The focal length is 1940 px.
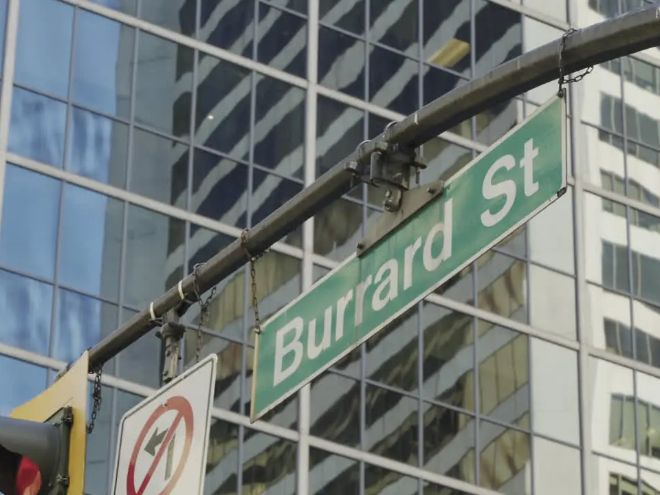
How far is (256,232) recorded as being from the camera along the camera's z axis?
9.04 m

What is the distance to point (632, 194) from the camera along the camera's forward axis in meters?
44.6

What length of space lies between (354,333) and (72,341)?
27.3 meters

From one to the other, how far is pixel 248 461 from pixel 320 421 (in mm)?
2124

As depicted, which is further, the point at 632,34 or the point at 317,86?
the point at 317,86

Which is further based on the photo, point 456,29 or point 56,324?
point 456,29

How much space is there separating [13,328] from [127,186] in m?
4.16

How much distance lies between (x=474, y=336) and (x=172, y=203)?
291 inches

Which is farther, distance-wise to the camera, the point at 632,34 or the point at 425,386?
the point at 425,386

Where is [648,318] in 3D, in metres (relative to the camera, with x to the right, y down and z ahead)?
(7.19, 1.61, 43.71)

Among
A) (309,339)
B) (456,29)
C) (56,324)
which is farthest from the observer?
(456,29)

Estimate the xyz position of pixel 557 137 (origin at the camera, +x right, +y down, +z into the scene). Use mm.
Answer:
(894, -431, 7621)

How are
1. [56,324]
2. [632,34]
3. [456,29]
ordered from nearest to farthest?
[632,34] → [56,324] → [456,29]

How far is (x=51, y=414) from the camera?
9.31 metres

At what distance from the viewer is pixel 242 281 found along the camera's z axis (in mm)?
38613

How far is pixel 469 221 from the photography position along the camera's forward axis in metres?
7.90

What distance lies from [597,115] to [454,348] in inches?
302

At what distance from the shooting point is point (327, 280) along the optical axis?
28.1 feet

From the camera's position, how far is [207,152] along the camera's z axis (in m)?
38.6

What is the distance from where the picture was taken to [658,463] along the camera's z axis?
42.2 meters

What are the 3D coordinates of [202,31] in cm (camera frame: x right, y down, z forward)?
(-258, -436, 3917)

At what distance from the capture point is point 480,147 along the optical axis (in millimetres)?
42558

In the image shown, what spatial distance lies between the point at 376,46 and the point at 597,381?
28.8 feet
